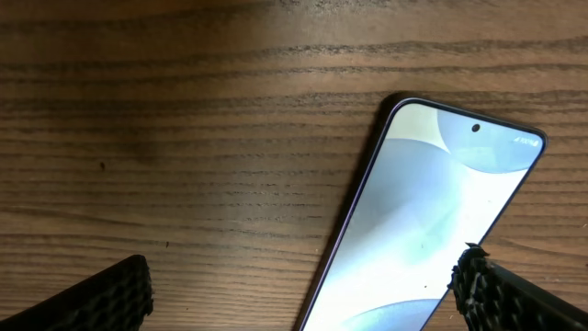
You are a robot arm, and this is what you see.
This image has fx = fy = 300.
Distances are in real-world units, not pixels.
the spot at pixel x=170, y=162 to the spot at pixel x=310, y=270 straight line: 8.8 centimetres
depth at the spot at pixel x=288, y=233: 14.1 centimetres
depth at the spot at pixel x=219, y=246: 13.9 centimetres
